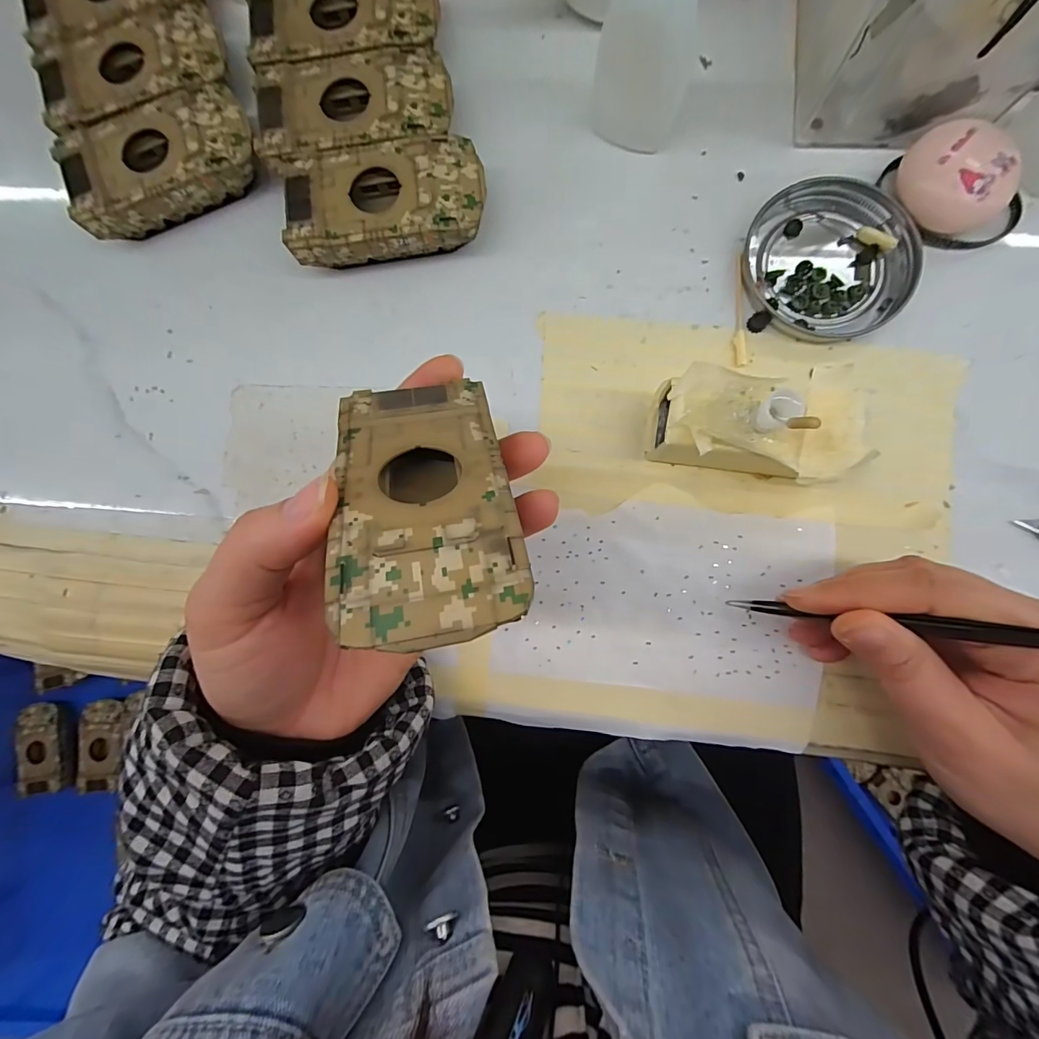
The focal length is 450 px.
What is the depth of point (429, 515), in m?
0.126
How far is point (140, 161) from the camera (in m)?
0.224
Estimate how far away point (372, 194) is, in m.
0.214
